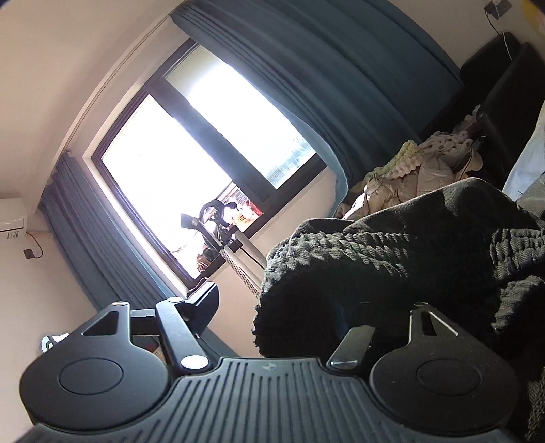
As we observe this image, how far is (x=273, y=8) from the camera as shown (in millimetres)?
1176

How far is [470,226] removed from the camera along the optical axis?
0.12 m

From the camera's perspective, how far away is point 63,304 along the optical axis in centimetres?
137.5

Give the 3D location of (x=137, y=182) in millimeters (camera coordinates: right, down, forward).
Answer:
(-991, -345, 1732)

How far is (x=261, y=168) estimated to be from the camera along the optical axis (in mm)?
1557

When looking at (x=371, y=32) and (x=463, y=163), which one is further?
(x=371, y=32)

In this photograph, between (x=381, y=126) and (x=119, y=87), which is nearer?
(x=381, y=126)

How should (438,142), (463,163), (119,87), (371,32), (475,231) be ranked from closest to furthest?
1. (475,231)
2. (463,163)
3. (438,142)
4. (371,32)
5. (119,87)

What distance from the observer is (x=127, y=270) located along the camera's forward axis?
4.981 feet

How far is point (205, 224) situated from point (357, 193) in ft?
2.35

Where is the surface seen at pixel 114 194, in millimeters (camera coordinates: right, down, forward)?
(-1197, -260, 1714)

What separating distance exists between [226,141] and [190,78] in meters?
0.60

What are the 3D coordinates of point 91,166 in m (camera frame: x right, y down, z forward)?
(-1.420, -0.494, 1.642)

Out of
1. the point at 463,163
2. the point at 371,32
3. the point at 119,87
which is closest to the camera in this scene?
the point at 463,163

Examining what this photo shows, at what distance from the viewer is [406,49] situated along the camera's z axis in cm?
112.7

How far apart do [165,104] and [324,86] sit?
1109 millimetres

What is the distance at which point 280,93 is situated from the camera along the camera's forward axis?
1227 millimetres

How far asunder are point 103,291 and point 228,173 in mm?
1276

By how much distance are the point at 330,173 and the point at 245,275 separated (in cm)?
69.2

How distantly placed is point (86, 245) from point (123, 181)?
1.922ft

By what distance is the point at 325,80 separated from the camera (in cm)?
120.3

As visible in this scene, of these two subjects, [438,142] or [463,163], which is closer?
[463,163]

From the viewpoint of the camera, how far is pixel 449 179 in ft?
2.27
